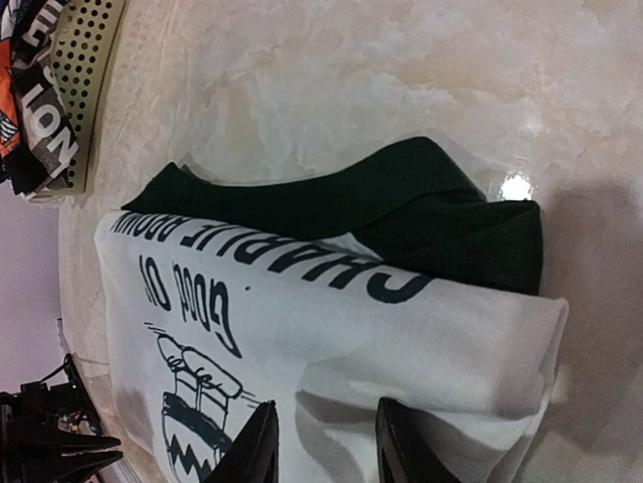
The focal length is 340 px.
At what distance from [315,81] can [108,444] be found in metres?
0.272

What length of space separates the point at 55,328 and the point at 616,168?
3.117 feet

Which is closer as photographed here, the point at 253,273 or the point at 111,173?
the point at 253,273

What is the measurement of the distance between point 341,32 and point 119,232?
0.584ft

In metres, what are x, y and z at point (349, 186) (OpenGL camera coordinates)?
(0.010, 0.020, -0.126)

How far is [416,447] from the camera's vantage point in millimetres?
66

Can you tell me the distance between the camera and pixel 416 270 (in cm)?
10.0

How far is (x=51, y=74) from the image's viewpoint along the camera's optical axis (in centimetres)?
26.9

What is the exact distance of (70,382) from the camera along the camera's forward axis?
1.660ft

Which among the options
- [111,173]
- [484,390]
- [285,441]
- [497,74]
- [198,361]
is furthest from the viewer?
[111,173]

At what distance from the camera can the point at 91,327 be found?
39.7 centimetres

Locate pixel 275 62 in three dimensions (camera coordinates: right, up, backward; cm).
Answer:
(-2.3, 8.8, -15.4)

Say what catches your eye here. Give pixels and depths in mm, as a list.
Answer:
- white lattice basket (85, 71): 318 mm

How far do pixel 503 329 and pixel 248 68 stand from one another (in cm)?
16.9

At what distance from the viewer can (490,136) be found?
9.8 centimetres

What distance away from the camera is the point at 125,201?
27.9 cm

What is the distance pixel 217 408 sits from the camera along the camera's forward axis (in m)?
0.143

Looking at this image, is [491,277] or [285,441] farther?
[285,441]
